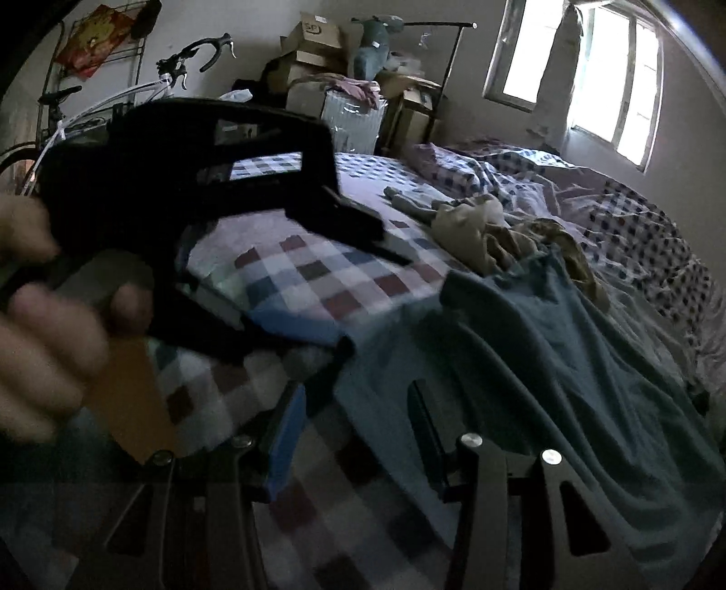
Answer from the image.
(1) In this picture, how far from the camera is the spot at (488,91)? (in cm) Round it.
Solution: 106 cm.
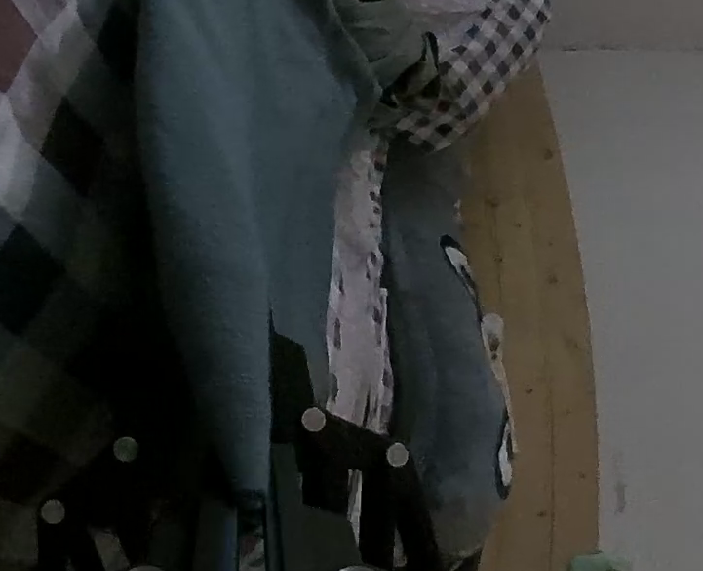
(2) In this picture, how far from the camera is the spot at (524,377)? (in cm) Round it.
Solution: 118 cm.
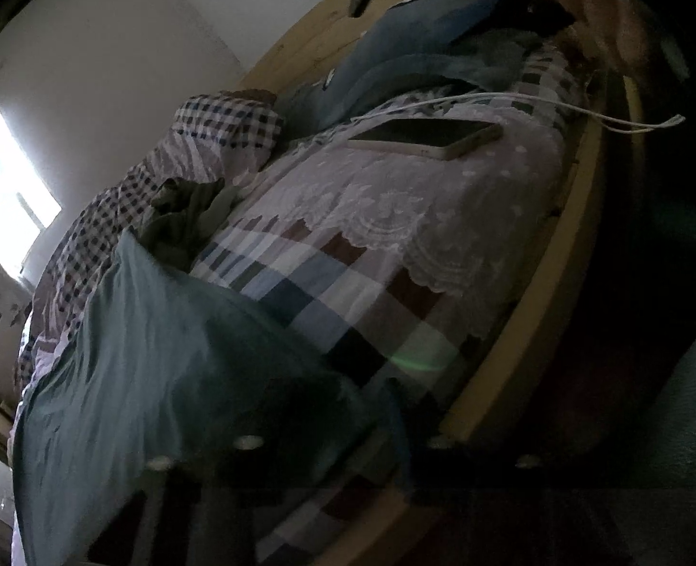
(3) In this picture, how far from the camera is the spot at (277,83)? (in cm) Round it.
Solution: 109 cm.
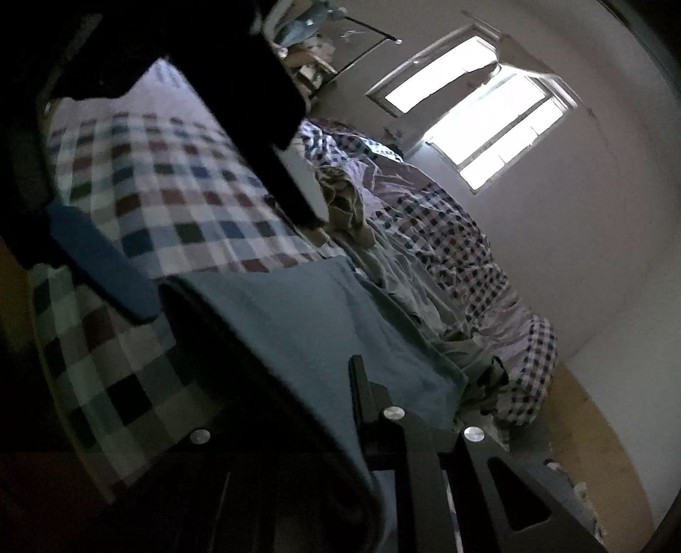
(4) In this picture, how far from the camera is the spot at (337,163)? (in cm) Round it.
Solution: 79 cm.
